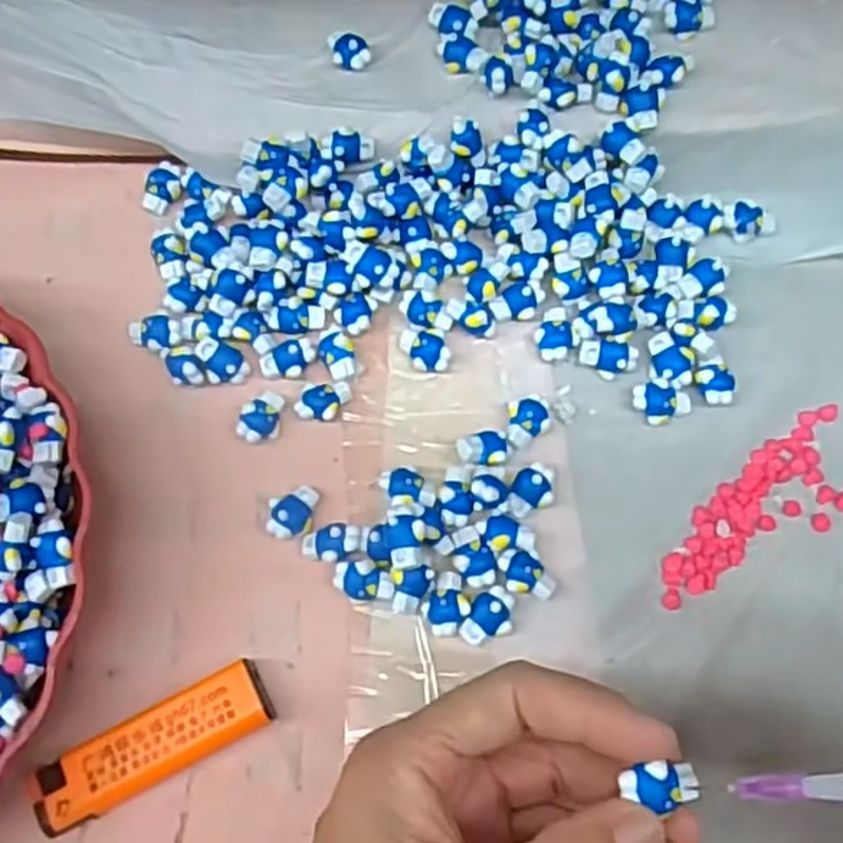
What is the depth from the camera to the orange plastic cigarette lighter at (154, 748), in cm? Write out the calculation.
Opposite edges: (34, 810), (263, 686)
Real span parallel to the image plane ≈ 8.8 cm
Apparent span = √((263 − 34)² + (810 − 686)²) = 260 px
Focal length ≈ 840 px
Distance = focal length × real span / apparent span = 840 × 8.8 / 260 = 28.4 cm
